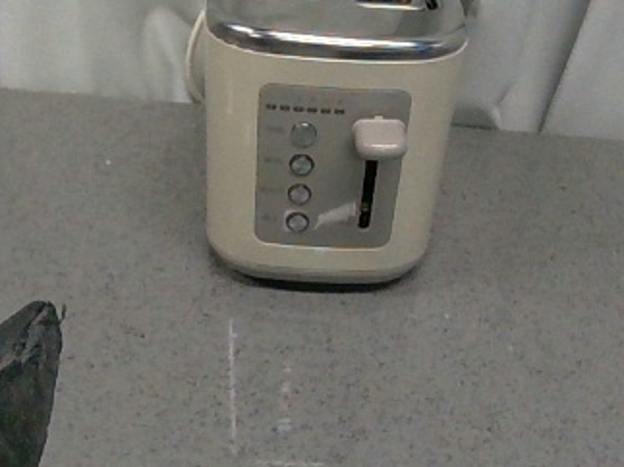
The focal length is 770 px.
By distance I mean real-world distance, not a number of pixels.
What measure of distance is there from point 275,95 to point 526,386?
0.225m

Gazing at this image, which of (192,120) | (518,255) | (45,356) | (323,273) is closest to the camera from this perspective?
(45,356)

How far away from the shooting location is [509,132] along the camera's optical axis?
71.1 centimetres

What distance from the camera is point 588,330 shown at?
1.657 ft

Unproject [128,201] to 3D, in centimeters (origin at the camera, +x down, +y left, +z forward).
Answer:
(-2.5, 13.9, 58.4)

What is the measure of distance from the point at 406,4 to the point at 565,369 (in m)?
0.239

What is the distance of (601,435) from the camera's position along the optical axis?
1.431 ft

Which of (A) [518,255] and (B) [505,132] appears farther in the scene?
(B) [505,132]

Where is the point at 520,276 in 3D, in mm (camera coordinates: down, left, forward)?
(30, -146, 543)

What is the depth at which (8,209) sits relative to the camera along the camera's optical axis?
0.568m

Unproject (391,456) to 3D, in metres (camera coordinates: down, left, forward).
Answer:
(0.117, -0.042, 0.414)

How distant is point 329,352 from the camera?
47.1 cm

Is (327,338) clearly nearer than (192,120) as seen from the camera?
Yes

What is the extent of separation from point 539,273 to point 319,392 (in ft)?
0.650

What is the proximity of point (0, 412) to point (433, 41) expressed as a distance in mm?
364

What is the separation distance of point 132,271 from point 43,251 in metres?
0.066

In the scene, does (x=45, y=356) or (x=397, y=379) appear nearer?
(x=45, y=356)

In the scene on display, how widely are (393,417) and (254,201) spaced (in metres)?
0.148

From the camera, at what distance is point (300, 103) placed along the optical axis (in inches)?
16.50

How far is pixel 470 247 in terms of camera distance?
0.566m

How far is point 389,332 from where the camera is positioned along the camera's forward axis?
48.8 cm

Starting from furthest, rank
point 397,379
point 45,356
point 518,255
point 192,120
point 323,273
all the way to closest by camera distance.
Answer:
point 192,120
point 518,255
point 323,273
point 397,379
point 45,356

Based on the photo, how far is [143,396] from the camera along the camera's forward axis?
0.434 m
